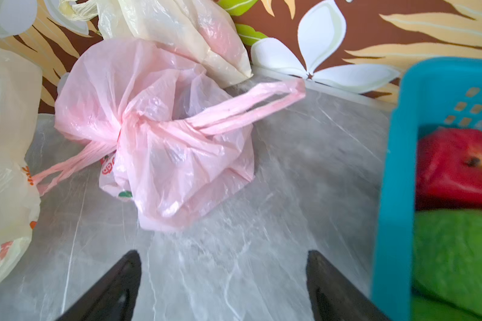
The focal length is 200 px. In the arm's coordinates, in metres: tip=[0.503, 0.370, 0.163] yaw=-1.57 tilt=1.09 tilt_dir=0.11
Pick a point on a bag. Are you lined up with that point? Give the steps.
Bag: at (141, 103)
Where the gripper would land if lowered straight down: (250, 283)
Gap right in the picture ≈ -0.094 m
Gap up in the picture ≈ 0.146 m
Picture right, in the arm's axes = (cos(yaw), sin(yaw)) = (cos(-1.57), sin(-1.57)) = (0.001, -1.000)
Picture up, in the arm's axes = (-sin(yaw), cos(yaw)) = (1.000, 0.001)
Move = gap right × picture right + gap up × picture up = -0.094 × (0.001, -1.000) + 0.146 × (1.000, 0.001) = (0.146, 0.094) m
Goal = tip + move = (0.503, 0.370) + (0.146, 0.094) = (0.649, 0.464) m
Length of the move = √(0.146² + 0.094²) = 0.174 m
Lined up (within 0.02 m)? 0.174 ≥ 0.02, so no
